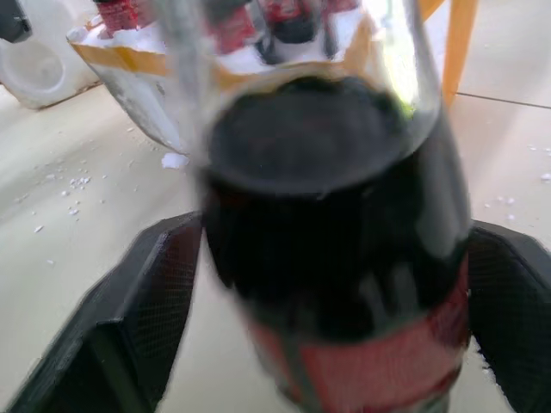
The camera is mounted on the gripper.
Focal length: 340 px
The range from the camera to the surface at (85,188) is 29.5 cm.
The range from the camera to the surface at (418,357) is 7.0 cm.
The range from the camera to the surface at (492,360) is 6.9 cm.
